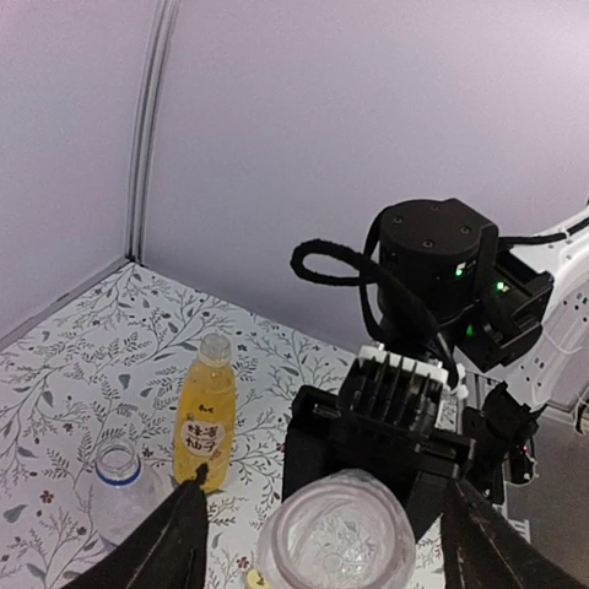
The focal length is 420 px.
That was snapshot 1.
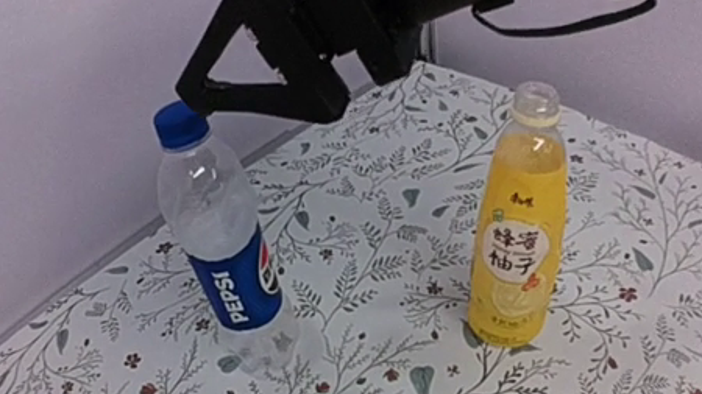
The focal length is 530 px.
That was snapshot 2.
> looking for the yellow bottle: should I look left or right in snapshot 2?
right
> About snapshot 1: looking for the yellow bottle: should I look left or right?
left
